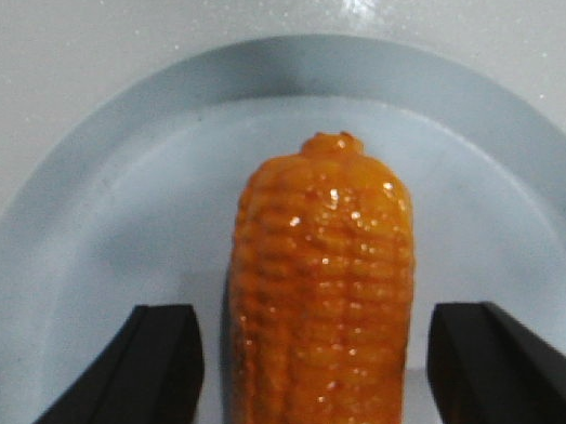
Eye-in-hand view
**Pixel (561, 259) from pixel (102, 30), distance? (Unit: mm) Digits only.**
149

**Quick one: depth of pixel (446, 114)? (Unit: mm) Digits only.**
157

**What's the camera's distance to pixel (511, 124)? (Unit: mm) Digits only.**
157

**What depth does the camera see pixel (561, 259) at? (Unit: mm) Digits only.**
155

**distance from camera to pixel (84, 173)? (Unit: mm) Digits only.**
153

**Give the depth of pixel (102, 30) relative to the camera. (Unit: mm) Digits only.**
157

